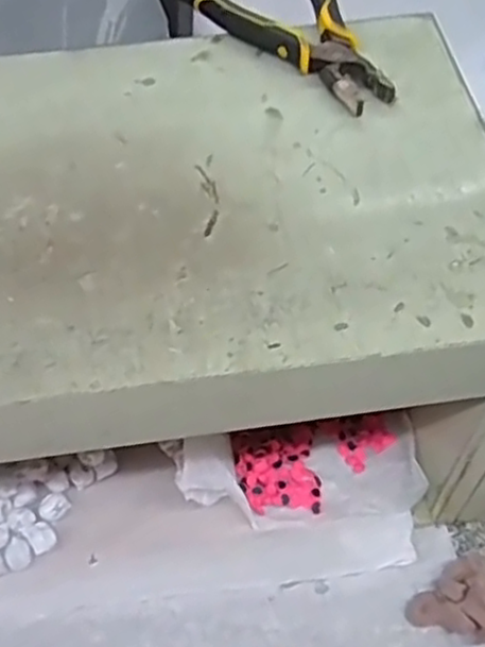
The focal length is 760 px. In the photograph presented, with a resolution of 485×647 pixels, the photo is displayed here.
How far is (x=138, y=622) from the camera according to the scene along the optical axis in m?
0.597

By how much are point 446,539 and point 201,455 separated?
0.231 meters

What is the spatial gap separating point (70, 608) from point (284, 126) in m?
0.405

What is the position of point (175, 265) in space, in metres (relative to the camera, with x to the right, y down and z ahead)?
(-0.039, -0.033, 0.443)

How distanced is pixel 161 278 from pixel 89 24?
0.728 metres

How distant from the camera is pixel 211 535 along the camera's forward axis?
62.7cm

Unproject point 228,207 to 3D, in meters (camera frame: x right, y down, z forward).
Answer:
(-0.008, -0.069, 0.471)

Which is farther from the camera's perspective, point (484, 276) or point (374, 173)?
point (374, 173)

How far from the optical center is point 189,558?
61.9 centimetres

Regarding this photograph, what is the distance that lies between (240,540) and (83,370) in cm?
28.6

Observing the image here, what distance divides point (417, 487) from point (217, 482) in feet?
0.576

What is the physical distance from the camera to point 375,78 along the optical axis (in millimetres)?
531

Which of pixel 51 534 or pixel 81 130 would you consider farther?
pixel 51 534

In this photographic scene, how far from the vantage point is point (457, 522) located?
0.661 metres

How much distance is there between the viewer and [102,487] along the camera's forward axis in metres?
0.651

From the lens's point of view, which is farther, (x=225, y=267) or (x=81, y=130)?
(x=81, y=130)

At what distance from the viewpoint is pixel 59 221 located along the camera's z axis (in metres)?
0.463

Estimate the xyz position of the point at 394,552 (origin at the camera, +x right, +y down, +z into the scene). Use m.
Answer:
(0.128, 0.194, 0.626)

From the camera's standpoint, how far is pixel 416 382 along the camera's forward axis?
47.1cm

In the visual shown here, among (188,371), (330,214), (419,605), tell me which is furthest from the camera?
(419,605)

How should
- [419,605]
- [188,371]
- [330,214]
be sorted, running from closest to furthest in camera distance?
[188,371], [330,214], [419,605]

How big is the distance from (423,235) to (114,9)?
76.5 cm

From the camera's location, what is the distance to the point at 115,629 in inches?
23.31
